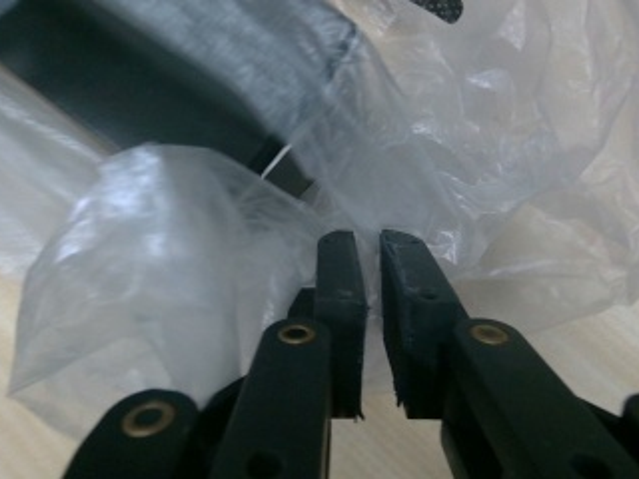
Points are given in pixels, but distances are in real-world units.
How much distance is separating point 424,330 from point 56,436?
0.13m

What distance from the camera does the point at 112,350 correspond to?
11.2 centimetres

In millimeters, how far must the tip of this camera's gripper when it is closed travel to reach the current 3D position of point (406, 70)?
58

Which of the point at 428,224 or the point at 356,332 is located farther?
the point at 428,224

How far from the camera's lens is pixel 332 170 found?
0.11 m

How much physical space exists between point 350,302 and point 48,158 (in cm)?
10.7

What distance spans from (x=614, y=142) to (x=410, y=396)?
0.09m

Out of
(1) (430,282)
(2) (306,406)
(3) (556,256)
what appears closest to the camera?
(2) (306,406)

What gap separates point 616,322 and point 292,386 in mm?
113

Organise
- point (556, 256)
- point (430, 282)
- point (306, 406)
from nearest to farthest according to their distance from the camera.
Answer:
1. point (306, 406)
2. point (430, 282)
3. point (556, 256)

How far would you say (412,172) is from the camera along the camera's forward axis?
4.46 inches

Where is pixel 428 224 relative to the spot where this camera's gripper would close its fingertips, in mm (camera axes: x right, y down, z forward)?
(17, -12, -2)

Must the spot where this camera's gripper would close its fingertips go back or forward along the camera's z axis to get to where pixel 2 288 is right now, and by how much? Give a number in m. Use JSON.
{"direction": "forward", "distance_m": 0.033}

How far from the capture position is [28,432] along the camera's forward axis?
0.459 feet

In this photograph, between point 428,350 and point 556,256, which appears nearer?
point 428,350

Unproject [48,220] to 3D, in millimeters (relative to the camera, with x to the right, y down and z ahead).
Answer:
(-80, -6, 130)

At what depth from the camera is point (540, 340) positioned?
0.12 m

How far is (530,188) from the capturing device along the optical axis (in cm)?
11.1

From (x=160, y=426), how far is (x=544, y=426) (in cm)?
4.8

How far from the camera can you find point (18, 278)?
144 millimetres

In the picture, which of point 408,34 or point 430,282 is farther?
point 408,34

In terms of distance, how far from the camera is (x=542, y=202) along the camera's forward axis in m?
0.11

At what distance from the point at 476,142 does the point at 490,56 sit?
0.03 metres

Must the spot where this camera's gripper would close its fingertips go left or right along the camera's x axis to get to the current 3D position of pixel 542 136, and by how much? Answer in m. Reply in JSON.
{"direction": "right", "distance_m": 0.048}

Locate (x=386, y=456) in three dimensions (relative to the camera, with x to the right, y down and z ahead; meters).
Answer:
(0.020, 0.065, 0.129)

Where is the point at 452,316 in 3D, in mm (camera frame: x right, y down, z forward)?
(23, 13, 73)

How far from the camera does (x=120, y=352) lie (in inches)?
4.41
